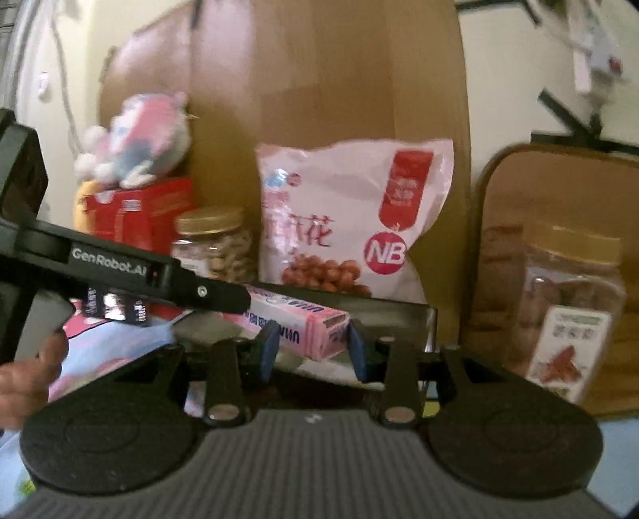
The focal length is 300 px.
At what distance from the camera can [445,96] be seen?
274 millimetres

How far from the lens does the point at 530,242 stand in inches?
6.90

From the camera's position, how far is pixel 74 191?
2.068 feet

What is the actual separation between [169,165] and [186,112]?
4.38 inches

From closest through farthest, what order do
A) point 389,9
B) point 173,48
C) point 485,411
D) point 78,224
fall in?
point 485,411
point 389,9
point 173,48
point 78,224

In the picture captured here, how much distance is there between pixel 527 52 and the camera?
0.208 meters

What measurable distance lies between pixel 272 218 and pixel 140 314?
24.6cm

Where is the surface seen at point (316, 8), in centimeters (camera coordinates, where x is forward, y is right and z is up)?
(28.8, 0.5, 32.4)

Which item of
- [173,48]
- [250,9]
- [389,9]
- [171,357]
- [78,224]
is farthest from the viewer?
[78,224]

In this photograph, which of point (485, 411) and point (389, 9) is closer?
point (485, 411)

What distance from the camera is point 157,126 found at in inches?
14.40

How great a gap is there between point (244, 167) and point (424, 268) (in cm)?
28.5

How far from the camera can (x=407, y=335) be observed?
0.216 meters

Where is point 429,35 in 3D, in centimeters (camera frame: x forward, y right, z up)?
(25.2, 13.5, 25.5)

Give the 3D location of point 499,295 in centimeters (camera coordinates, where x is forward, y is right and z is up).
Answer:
(29.6, 21.8, -4.4)

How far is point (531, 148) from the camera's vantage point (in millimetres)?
241

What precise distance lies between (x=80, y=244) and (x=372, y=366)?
0.144 meters

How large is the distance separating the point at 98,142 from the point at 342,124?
42.3 cm

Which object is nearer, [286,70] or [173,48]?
[286,70]

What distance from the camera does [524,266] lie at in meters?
0.180

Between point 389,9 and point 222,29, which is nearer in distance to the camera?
point 389,9

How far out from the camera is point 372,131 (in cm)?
32.3

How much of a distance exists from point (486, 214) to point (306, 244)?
0.669 feet
